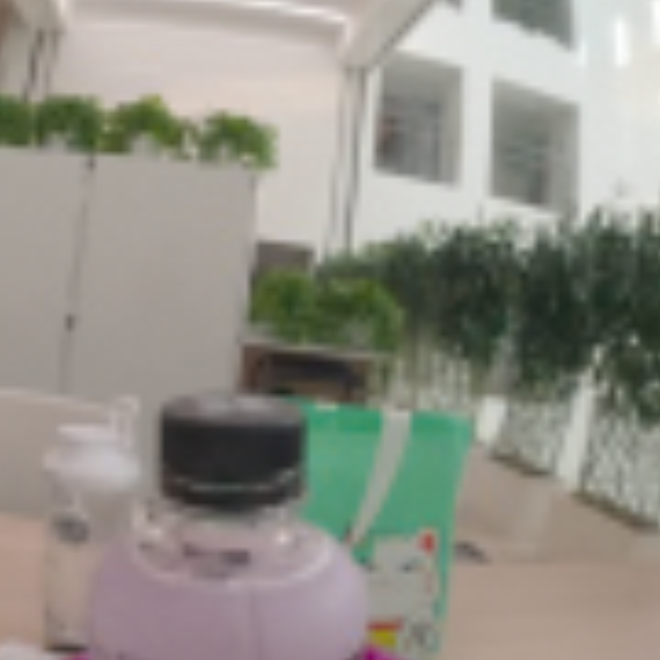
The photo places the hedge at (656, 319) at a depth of 9.1 ft.
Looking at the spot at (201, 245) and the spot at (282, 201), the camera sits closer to the spot at (201, 245).
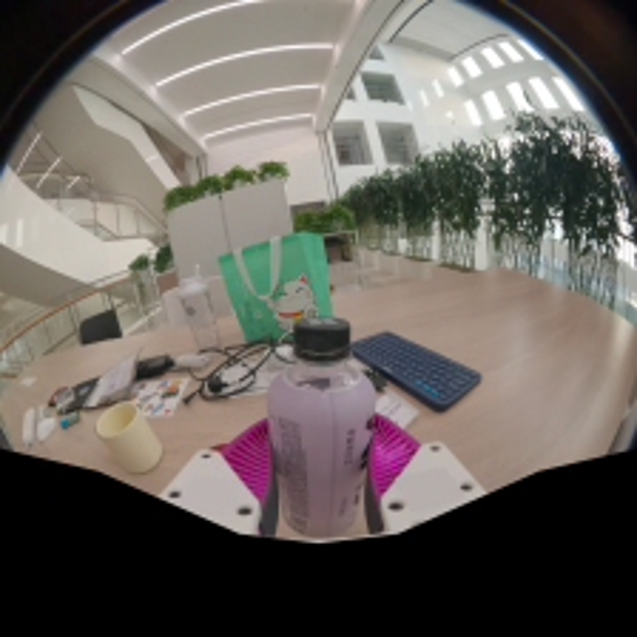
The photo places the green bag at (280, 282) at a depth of 2.0 ft.
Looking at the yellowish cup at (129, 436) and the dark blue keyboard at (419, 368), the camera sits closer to the yellowish cup.
